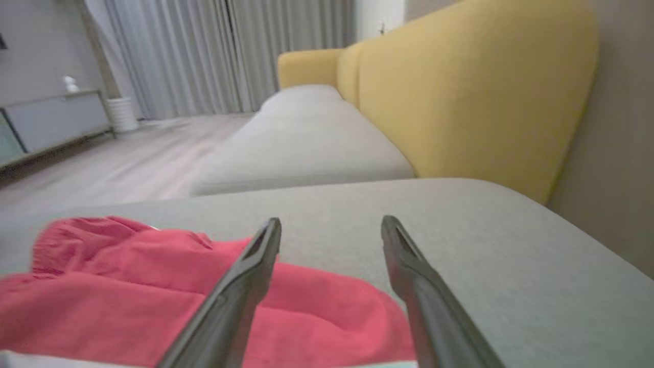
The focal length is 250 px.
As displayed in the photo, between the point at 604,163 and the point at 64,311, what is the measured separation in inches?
32.34

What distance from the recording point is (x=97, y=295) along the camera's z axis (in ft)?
0.54

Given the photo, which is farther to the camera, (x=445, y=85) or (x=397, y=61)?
(x=397, y=61)

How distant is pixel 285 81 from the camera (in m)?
2.54

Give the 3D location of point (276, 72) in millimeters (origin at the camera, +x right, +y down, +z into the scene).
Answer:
(-653, -1702, 3216)

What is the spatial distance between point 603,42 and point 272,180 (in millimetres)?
713

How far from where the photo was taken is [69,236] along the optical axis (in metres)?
0.23

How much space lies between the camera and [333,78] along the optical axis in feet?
8.15

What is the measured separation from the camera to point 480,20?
44.1 cm

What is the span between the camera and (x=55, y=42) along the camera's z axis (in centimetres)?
215.8

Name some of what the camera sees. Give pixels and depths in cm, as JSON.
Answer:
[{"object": "shorts", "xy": [153, 286], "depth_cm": 18.4}]

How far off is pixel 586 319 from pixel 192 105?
13.051ft

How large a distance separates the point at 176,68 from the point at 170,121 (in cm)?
68.5

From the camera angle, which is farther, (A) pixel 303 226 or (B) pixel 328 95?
(B) pixel 328 95

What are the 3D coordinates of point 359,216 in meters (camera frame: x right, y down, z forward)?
(0.042, 0.016, 0.330)

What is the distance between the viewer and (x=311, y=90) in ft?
6.50

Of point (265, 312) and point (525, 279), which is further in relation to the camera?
point (525, 279)

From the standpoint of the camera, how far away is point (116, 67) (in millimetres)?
2893
